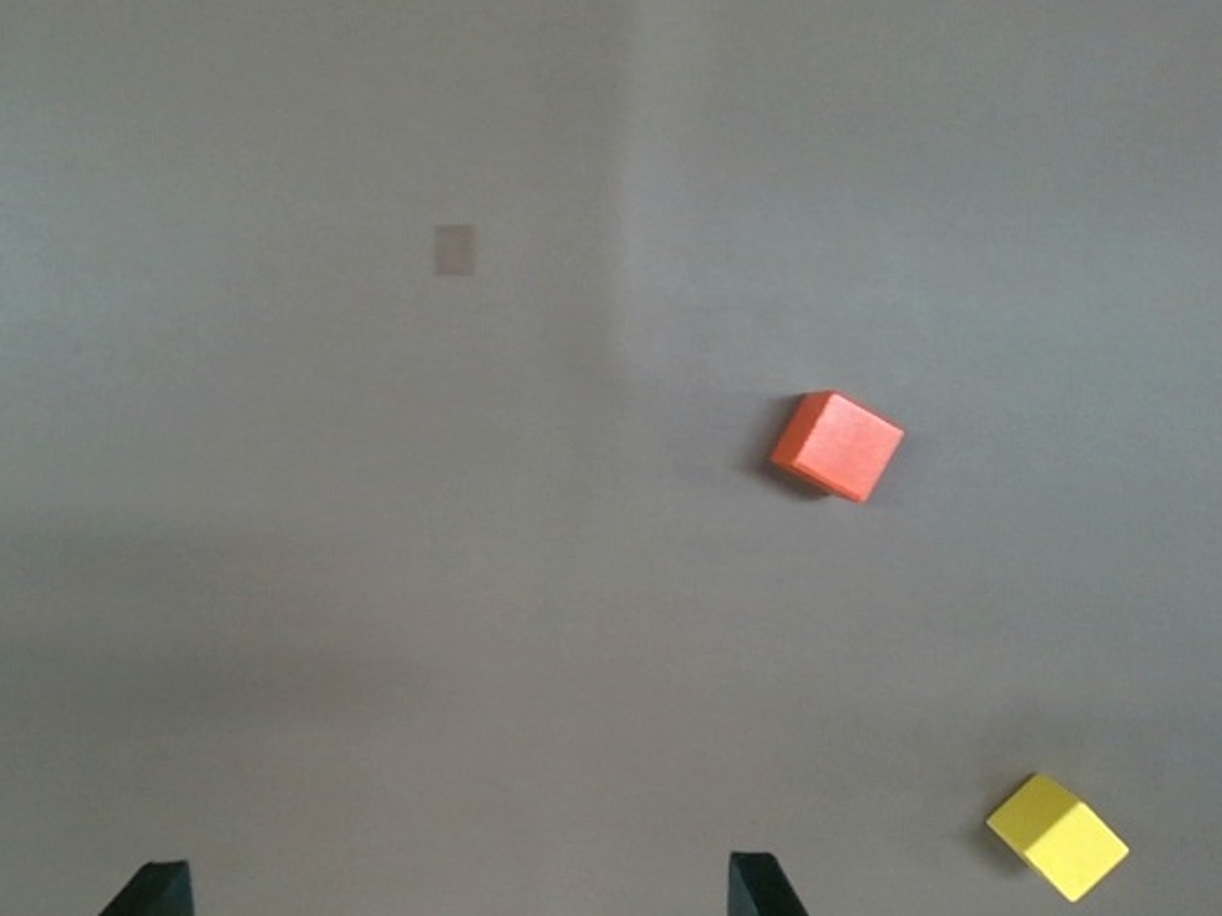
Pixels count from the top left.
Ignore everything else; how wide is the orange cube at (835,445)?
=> 6.1 centimeters
